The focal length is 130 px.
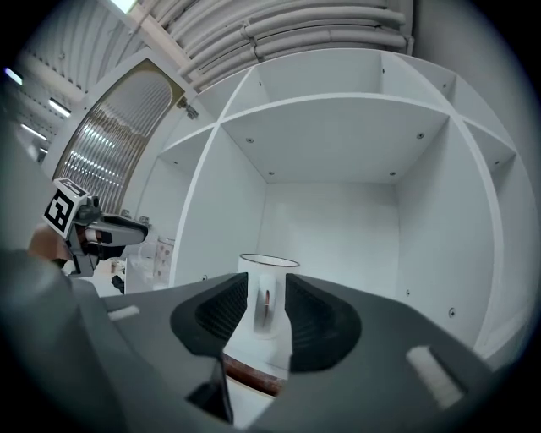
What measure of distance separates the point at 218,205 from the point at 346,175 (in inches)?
12.68

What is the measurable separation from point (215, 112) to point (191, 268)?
637mm

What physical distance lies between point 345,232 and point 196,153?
44.8 centimetres

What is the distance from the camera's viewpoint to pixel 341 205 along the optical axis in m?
0.322

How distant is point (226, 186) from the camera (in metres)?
0.240

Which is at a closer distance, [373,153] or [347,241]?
[373,153]

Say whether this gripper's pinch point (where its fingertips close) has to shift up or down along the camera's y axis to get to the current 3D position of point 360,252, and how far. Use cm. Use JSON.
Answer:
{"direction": "down", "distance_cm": 5.1}

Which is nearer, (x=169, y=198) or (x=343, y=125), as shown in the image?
(x=343, y=125)

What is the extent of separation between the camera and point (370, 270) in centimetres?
25.1

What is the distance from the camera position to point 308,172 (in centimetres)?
33.2

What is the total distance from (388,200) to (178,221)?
65.6 centimetres

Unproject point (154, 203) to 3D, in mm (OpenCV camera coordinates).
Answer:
(-352, -24, 319)

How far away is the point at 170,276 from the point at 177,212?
0.317 meters

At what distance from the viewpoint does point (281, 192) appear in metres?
0.401

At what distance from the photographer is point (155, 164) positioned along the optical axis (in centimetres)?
30.9

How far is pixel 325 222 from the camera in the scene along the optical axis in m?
0.327

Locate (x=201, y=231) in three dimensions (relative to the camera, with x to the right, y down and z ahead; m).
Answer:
(-0.106, 0.032, 0.188)

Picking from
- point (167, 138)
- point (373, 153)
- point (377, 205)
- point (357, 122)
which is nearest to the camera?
point (357, 122)

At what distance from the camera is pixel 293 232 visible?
351 millimetres

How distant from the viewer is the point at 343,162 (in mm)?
264

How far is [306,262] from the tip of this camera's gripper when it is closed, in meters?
0.249

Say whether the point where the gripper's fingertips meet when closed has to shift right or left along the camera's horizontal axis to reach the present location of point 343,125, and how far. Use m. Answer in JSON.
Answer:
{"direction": "right", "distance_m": 0.134}

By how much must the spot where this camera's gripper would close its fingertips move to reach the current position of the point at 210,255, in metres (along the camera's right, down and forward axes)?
(-0.093, 0.024, 0.098)

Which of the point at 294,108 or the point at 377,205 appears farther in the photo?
the point at 377,205

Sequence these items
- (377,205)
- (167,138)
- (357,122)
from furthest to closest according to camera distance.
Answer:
1. (167,138)
2. (377,205)
3. (357,122)

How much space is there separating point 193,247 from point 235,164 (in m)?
0.181

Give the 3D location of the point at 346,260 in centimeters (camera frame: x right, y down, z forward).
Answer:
(19.4, 12.3, 28.1)
